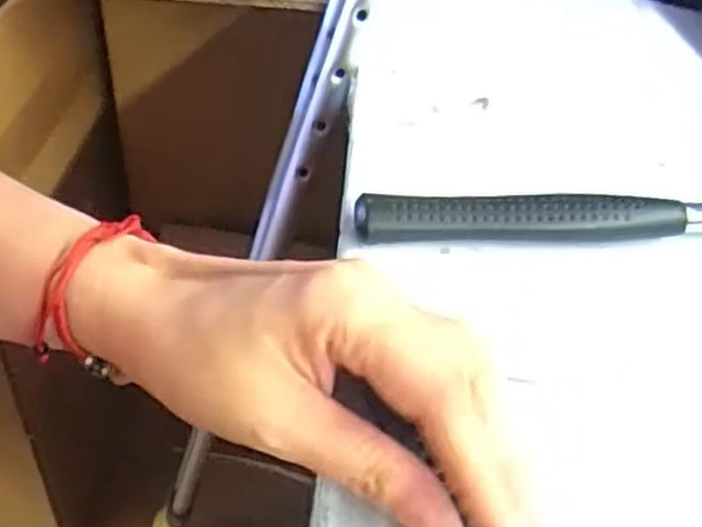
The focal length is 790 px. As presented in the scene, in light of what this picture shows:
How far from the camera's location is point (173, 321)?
0.252 meters

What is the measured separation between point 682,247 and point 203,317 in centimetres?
22.0

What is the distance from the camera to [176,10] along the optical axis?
2.182 feet

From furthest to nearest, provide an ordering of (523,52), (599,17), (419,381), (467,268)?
(523,52), (599,17), (467,268), (419,381)

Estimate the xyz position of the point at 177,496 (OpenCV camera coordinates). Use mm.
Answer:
(-186, 241, 848)

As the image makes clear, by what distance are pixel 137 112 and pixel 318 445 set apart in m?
0.605

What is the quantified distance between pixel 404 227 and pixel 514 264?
2.02 inches

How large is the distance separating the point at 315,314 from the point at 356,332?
13mm

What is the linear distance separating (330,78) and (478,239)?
151mm

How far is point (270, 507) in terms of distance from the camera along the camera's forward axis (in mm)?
1011

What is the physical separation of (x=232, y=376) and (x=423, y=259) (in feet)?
0.426

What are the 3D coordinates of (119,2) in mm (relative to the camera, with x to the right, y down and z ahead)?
(-211, -236, 672)

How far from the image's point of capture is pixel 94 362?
30.2 cm

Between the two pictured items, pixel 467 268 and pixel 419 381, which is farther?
pixel 467 268

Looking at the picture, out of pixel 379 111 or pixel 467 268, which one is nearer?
pixel 467 268

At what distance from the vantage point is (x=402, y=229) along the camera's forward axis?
339 millimetres

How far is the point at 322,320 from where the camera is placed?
23.4 centimetres

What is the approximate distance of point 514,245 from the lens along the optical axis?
35.1 centimetres

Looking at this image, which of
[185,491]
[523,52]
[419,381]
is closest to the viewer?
[419,381]

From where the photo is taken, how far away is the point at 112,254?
0.928ft

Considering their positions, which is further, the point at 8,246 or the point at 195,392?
the point at 8,246

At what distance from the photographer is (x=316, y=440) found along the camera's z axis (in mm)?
238

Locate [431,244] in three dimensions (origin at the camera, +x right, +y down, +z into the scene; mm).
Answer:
(33, -9, 345)
